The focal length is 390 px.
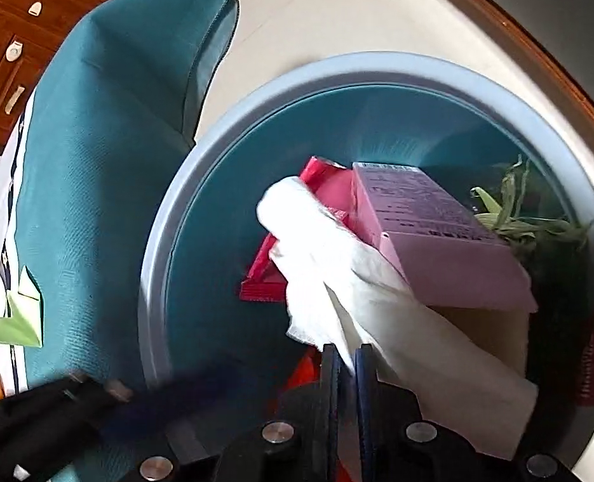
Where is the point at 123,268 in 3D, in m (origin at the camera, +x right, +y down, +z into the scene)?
(-0.100, 0.015, 0.208)

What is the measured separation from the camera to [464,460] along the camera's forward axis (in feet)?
0.200

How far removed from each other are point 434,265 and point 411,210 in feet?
0.130

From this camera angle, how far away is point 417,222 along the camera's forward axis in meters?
0.134

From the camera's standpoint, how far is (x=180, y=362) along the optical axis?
21.7 cm

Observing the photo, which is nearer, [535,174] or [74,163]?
[535,174]

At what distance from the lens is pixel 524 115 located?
0.397 ft

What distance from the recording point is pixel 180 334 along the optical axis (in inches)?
8.83

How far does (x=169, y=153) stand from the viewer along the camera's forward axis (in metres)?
0.303

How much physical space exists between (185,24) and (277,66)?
18.33 inches

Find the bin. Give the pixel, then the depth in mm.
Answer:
[465, 85], 136 mm

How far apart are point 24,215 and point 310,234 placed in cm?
26.6

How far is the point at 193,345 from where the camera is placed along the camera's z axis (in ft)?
0.755

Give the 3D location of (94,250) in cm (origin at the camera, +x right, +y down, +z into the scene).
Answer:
(-11.2, 0.4, 19.5)

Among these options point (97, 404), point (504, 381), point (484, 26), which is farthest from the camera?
point (484, 26)

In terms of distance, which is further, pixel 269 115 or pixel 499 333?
pixel 269 115

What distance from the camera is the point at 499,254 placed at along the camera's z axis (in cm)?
11.6

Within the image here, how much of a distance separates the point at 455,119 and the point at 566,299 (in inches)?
3.59
